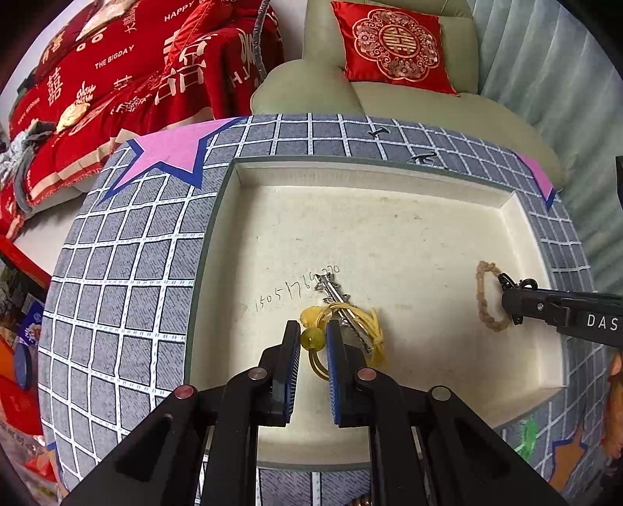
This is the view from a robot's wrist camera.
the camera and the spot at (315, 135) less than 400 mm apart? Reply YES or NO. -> YES.
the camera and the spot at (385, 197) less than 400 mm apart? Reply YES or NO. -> YES.
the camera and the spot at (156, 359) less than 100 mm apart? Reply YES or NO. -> NO.
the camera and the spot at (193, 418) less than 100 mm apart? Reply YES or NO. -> YES.
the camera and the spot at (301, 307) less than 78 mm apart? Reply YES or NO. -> NO.
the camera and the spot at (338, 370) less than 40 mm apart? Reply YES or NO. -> NO.
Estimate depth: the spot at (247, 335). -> Around 149 mm.
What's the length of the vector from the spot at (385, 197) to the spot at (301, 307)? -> Around 124 mm.
